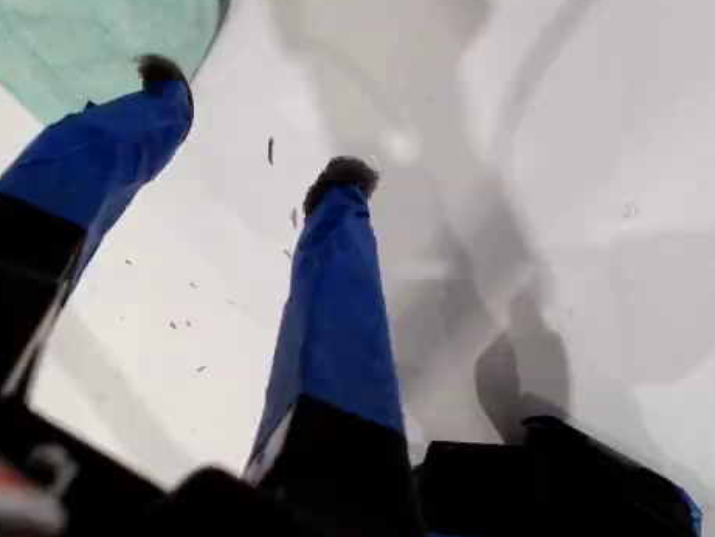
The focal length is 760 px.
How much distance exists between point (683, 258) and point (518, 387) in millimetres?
79

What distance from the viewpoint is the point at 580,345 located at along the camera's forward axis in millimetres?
281

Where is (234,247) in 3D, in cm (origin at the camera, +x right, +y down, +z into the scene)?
(-5.1, -0.9, 31.6)

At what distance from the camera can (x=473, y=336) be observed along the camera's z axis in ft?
0.968

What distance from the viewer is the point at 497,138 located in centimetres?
25.4

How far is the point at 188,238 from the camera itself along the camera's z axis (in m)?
0.322

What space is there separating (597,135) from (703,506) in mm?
150

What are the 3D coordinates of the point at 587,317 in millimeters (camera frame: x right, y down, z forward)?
(80, 17, 275)

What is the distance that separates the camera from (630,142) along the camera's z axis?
240mm

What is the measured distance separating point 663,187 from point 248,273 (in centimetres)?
16.2

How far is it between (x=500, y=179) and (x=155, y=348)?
18.3 cm

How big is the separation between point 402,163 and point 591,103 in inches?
2.63

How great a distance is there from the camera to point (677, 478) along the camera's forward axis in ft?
0.966

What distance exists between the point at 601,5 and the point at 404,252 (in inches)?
4.35

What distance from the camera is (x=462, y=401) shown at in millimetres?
311

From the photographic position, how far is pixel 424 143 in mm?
265

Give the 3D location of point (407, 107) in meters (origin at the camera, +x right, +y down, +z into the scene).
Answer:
(0.017, -0.055, 0.261)

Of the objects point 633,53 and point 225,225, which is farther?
point 225,225

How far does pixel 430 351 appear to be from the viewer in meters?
0.305
